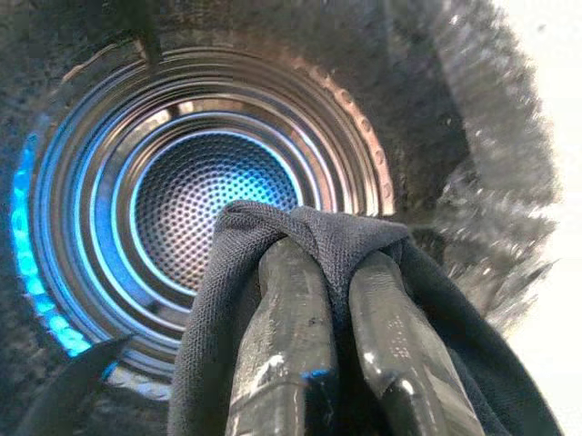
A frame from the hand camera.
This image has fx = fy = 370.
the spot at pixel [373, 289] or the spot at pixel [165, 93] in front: the spot at pixel [373, 289]
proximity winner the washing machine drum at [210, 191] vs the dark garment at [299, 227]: the dark garment
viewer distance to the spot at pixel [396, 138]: 0.566 meters
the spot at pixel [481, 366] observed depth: 0.097 meters
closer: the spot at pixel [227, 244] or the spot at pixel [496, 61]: the spot at pixel [227, 244]
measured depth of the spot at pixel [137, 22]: 0.527 meters
